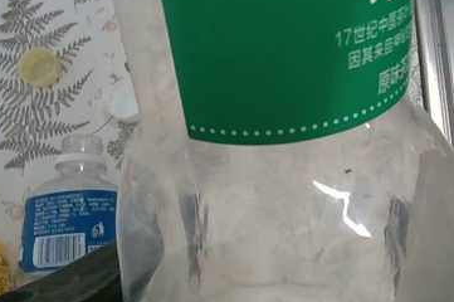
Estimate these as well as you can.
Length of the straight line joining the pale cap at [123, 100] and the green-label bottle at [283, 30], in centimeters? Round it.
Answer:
approximately 35 cm
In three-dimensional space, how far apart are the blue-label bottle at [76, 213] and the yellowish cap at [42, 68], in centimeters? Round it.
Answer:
approximately 16 cm
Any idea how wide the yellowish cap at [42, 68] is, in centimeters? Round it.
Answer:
approximately 3 cm
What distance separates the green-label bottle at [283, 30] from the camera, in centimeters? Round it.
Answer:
approximately 5 cm
